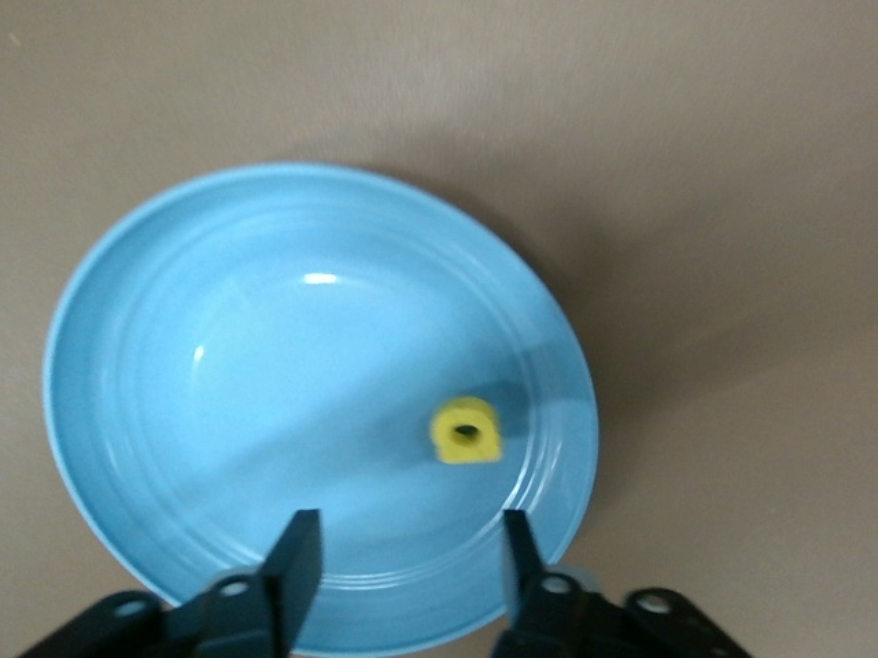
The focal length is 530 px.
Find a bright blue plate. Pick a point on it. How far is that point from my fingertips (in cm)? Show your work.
Where the fingertips would meet: at (409, 535), depth ~ 16.4 cm
Bright blue plate: at (206, 357), depth ~ 20.1 cm
Ahead = object depth - fingertip depth = 20.1 - 16.4 = 3.7 cm
Right of the fingertips ~ -7.9 cm
Down from the fingertips ~ -5.4 cm
Distance = sqrt(ahead**2 + right**2 + down**2) = sqrt(3.7**2 + (-7.9)**2 + (-5.4)**2) = 10.3 cm
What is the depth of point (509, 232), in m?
0.184
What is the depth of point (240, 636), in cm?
9.1
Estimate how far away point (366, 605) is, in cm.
22.5
